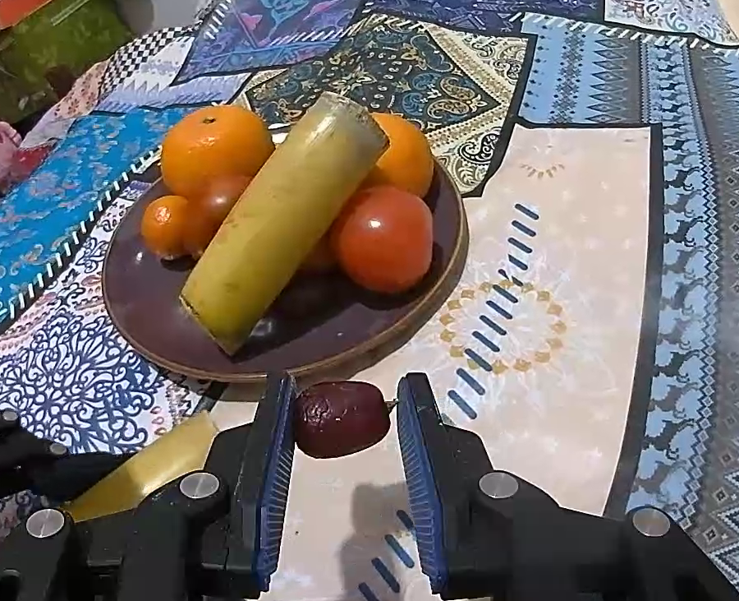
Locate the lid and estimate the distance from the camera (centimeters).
I can't see the lid here.
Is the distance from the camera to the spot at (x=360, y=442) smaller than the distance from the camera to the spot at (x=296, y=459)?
Yes.
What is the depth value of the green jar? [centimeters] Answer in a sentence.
The camera can't see the green jar from here.
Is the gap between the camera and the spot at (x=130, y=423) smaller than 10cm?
No.
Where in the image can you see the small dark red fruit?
(x=337, y=422)
